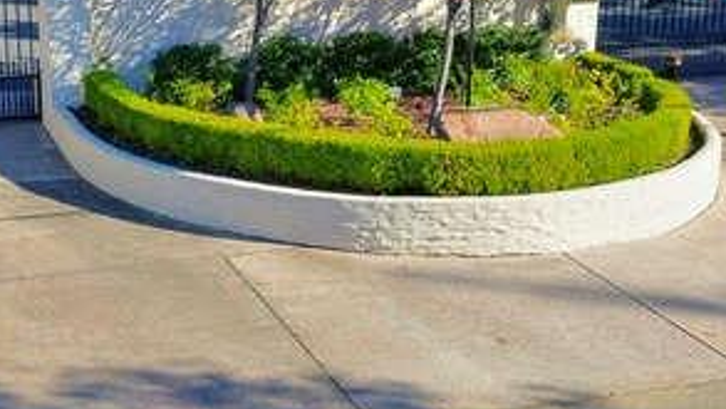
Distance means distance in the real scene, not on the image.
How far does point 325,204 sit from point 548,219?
1.54m

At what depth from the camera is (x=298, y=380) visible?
6.14 metres

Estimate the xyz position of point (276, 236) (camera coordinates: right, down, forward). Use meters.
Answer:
(-0.62, 0.23, 8.27)

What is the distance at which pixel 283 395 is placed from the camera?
19.6 ft

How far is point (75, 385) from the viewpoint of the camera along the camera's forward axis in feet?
19.6

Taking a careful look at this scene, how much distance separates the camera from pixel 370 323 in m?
6.91

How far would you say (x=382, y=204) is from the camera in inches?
315

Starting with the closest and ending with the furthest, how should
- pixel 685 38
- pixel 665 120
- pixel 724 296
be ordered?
pixel 724 296 → pixel 665 120 → pixel 685 38

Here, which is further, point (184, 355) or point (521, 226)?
point (521, 226)

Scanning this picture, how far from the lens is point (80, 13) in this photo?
1071cm

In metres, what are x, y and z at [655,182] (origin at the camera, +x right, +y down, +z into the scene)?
(2.09, -0.17, 8.65)

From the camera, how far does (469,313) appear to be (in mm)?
7132

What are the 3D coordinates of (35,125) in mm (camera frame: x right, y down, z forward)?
(-3342, -801, 11625)

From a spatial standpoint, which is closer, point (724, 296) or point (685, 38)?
point (724, 296)

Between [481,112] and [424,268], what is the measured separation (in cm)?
248

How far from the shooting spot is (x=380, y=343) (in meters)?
6.65

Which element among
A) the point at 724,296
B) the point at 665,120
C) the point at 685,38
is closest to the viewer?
the point at 724,296

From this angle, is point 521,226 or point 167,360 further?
point 521,226

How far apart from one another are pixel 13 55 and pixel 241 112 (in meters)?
6.30

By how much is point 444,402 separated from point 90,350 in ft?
6.36

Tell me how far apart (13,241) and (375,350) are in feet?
9.90

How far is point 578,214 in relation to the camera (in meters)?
8.30

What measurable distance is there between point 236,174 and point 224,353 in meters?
2.42
